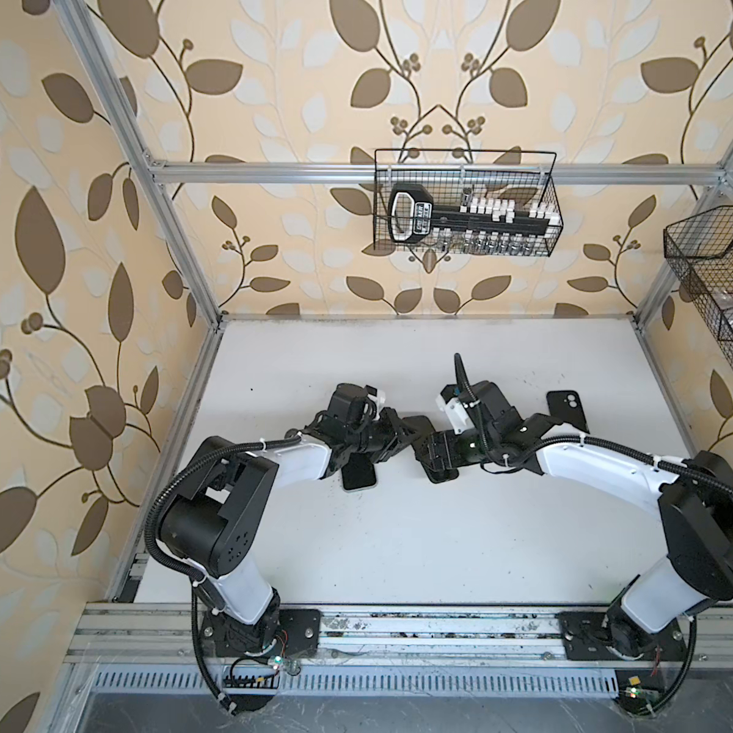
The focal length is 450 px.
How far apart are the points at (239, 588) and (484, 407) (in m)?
0.414
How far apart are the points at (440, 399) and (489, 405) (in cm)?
15.7
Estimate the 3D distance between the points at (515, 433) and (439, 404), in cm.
19.8
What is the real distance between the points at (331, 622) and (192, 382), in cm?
69.3
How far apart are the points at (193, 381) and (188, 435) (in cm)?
18.3
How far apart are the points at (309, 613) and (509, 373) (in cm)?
67.6
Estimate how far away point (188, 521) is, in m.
0.477
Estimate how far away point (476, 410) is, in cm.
69.2
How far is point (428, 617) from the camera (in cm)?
77.9
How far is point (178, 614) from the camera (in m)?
0.786
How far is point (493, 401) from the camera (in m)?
0.690
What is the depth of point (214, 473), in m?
0.535
